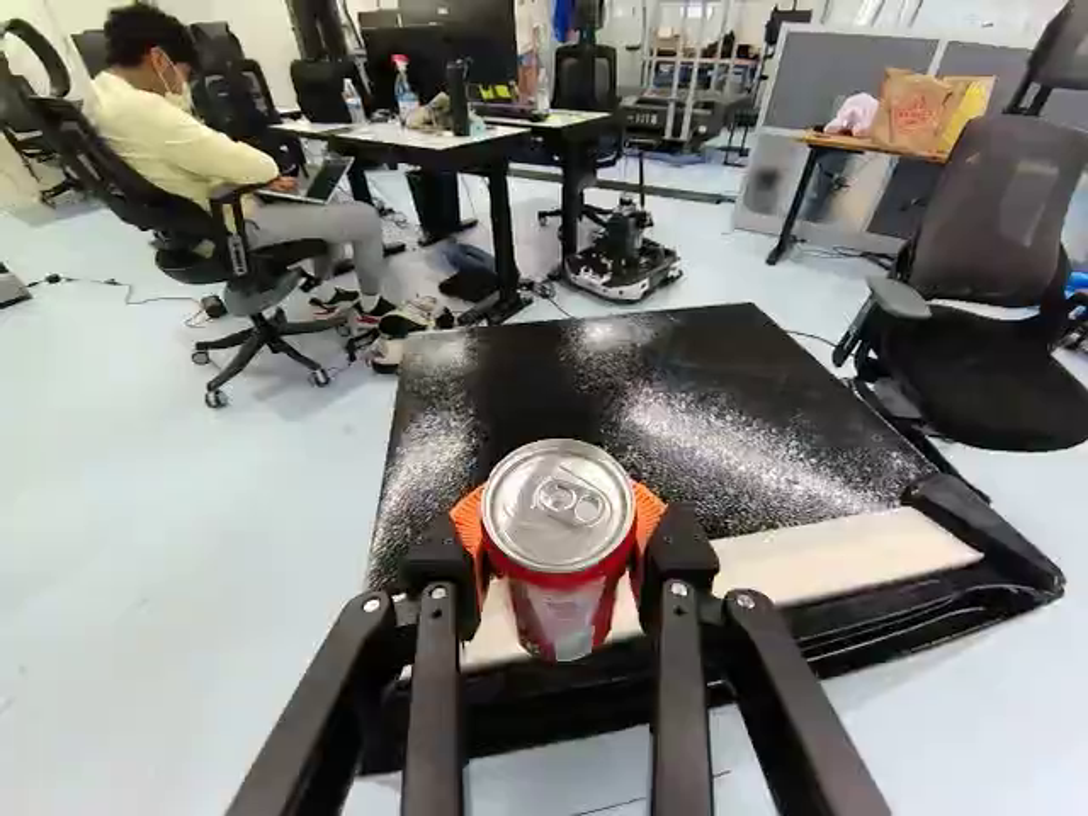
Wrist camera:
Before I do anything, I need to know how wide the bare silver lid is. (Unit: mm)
57
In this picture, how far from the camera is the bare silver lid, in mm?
152
